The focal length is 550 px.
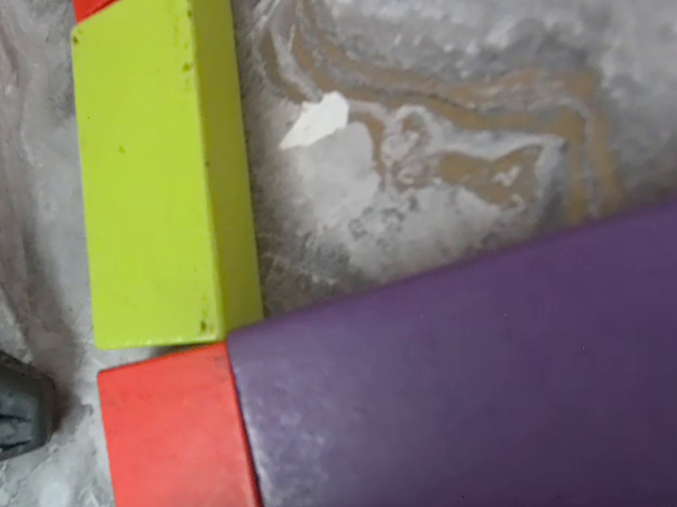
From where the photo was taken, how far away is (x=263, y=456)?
81mm

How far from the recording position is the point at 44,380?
105mm

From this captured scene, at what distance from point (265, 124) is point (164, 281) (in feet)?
0.107

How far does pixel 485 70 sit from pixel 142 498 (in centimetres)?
8.4

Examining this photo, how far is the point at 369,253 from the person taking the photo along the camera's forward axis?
92mm

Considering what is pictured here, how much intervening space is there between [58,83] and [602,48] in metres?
0.108

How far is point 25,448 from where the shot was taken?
104mm

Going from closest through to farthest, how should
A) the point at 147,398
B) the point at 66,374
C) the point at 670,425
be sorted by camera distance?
1. the point at 670,425
2. the point at 147,398
3. the point at 66,374

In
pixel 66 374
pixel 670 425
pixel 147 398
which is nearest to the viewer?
pixel 670 425

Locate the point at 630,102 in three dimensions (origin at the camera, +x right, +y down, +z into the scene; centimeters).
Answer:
(3.5, -1.8, 8.1)

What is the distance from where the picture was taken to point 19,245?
0.407 ft

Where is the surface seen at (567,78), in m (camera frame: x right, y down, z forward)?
(0.029, -0.022, 0.084)

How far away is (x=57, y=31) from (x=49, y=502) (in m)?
0.107

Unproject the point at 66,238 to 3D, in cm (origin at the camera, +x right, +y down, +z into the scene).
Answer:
(-6.5, -0.3, 11.8)

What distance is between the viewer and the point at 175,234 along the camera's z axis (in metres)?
0.088

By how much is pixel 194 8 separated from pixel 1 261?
0.274 feet

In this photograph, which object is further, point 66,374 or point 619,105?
point 66,374

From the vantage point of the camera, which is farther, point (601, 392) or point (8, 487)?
point (8, 487)

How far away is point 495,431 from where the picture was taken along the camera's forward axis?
7.0 centimetres

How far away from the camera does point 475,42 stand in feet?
0.288

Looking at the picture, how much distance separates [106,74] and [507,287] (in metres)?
0.075

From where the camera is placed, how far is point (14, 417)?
102mm
